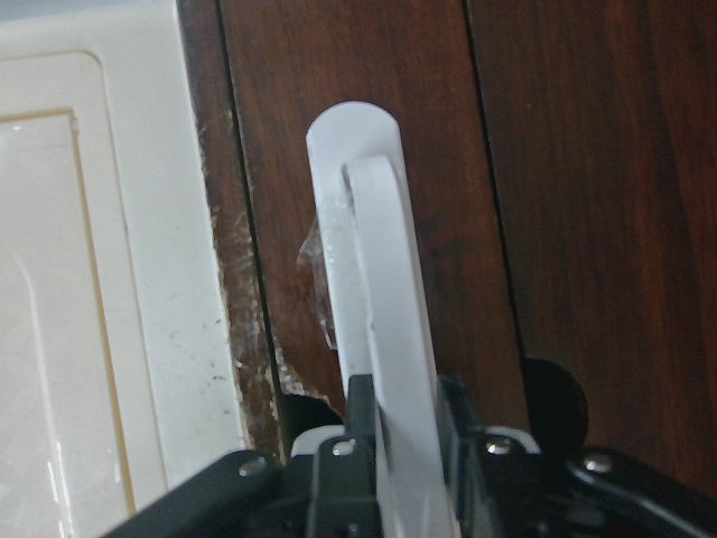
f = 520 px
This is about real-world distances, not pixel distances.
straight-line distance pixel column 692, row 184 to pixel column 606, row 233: 3.5 centimeters.
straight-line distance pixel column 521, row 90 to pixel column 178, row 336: 14.0 centimeters.
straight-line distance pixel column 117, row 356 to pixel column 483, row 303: 12.1 centimeters.
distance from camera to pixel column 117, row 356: 17.0 centimeters.
